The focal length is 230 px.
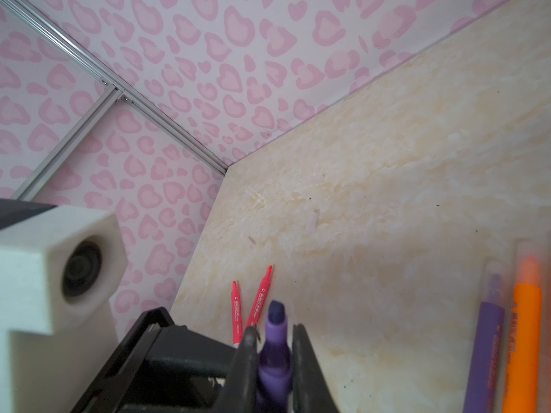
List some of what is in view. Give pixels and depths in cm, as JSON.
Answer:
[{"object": "capped pens", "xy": [525, 340], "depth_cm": 17.1}]

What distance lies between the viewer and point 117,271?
9.2 centimetres

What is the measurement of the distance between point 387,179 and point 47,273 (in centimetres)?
36.2

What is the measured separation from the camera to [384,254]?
289 mm

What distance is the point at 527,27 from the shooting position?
0.307 metres

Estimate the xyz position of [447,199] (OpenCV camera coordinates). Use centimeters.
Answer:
(19.9, -0.7, 26.9)

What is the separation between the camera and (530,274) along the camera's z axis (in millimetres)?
187

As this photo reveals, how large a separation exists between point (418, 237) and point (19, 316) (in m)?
0.316

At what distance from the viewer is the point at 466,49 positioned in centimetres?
35.7

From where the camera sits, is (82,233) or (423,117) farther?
(423,117)

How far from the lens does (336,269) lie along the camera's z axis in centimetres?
32.4

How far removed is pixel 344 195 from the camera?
15.05 inches

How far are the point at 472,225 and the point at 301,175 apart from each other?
0.306m

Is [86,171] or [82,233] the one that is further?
[86,171]

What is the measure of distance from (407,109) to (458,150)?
0.124 m

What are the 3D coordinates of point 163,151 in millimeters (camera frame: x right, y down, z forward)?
(-375, -173, 771)

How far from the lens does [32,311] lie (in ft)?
0.209

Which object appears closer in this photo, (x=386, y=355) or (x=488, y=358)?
(x=488, y=358)
